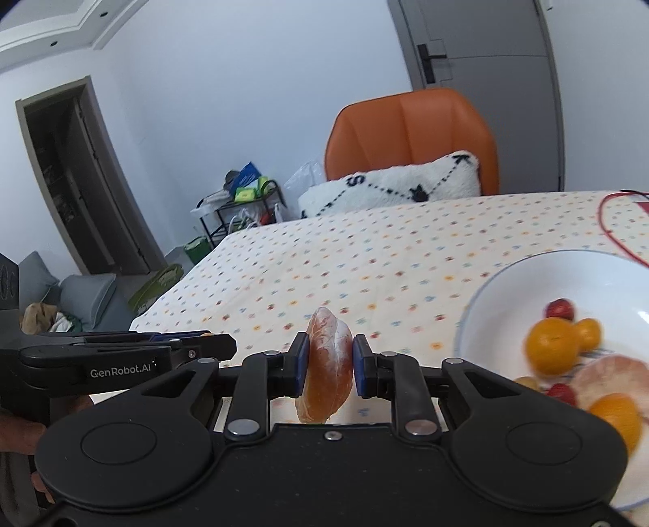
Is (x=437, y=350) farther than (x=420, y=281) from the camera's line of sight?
No

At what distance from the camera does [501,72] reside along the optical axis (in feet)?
3.961

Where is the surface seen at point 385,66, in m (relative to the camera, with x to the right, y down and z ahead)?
(0.291, -1.120, 1.402)

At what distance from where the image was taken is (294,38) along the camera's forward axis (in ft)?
4.623

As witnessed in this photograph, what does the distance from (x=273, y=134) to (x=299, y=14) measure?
2.709 feet

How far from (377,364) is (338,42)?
183.2 centimetres

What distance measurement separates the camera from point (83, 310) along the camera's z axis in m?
1.182

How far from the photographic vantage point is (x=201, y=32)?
4.797 feet

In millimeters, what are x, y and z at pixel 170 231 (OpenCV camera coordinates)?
(-1549, -347, 2584)

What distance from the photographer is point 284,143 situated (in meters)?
1.840

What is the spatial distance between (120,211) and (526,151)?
10.712 ft

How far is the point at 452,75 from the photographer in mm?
1315

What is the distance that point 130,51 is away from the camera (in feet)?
5.238

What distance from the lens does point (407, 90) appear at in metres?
1.452

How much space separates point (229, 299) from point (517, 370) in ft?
1.043

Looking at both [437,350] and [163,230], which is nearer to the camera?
[437,350]

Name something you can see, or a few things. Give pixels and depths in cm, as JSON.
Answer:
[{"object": "peeled orange citrus segment", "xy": [327, 365], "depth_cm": 12.1}]

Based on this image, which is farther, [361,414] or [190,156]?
[190,156]
